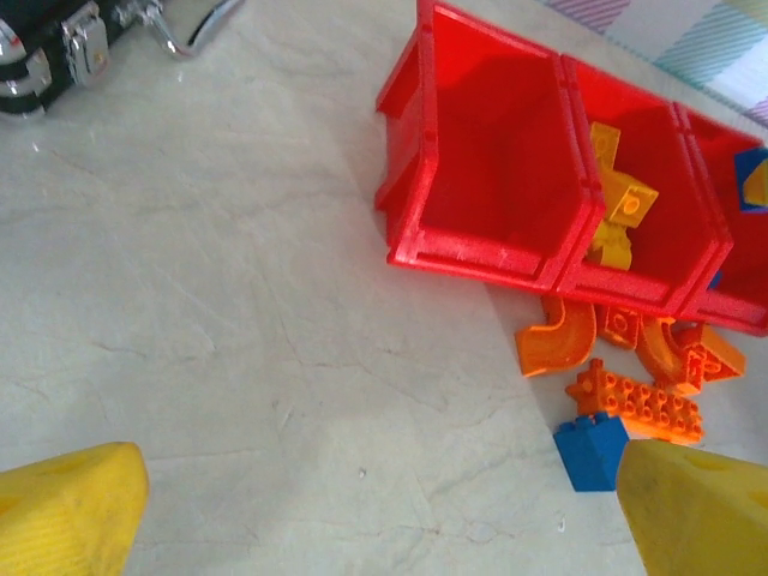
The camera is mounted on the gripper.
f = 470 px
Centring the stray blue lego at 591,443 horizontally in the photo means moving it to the left.
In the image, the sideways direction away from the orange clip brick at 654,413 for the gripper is left.
